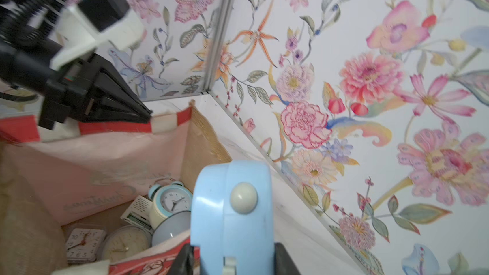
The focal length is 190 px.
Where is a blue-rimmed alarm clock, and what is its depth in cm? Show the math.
Location: (171, 197)
Endpoints: (151, 208), (187, 189)
Apparent span = sqrt((187 - 151)^2 + (208 - 189)^2) = 41 px
True span ≈ 7.7 cm
Distance from the camera = focal length * true span / apparent span = 190 * 7.7 / 41 = 35.7 cm
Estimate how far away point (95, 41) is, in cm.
18.2
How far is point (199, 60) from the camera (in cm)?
76.6
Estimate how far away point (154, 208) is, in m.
0.358
